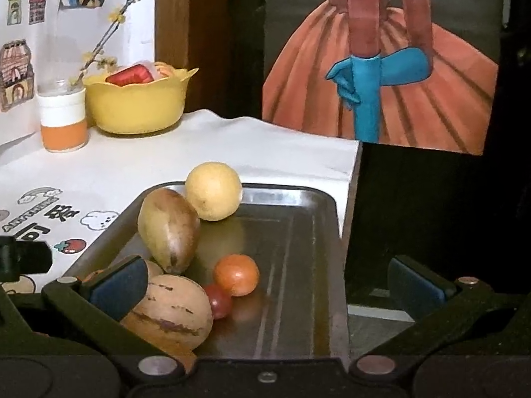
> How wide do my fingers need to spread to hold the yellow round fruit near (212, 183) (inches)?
Approximately 2.1 inches
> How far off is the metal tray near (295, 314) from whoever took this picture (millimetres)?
Approximately 237 millimetres
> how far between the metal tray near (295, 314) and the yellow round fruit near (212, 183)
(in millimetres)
Approximately 146 millimetres
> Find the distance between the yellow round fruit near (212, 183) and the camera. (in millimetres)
Approximately 335 millimetres
